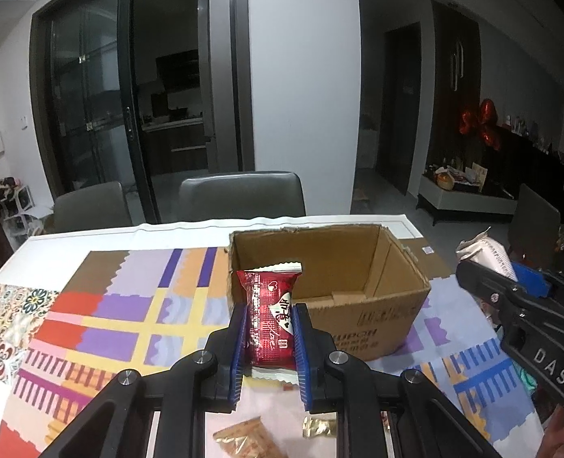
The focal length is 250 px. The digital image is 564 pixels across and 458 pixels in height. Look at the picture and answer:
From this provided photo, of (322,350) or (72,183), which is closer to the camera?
(322,350)

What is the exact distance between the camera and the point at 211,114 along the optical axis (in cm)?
143.1

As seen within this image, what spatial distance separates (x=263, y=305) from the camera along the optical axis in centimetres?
10.5

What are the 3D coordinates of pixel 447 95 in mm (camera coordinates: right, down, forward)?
(1616, -1324, 1783)

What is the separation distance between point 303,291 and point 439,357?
267mm

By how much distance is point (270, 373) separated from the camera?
9.1 centimetres

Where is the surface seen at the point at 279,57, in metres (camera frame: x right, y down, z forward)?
(-0.002, -0.887, 1.075)

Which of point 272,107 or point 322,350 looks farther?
point 272,107

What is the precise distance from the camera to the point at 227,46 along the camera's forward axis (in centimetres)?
110.7

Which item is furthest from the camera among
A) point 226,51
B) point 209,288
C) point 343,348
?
point 226,51

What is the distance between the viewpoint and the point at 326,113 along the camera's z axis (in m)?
1.254

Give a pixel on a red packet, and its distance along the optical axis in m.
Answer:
[271,320], 0.100 m

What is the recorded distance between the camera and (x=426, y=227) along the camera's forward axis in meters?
2.098

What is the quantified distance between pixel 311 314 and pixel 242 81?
4.129ft

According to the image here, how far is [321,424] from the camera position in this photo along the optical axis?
23.8 centimetres

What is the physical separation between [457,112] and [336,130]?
1693mm

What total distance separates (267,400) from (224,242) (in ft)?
1.305

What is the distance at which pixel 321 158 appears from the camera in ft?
4.548
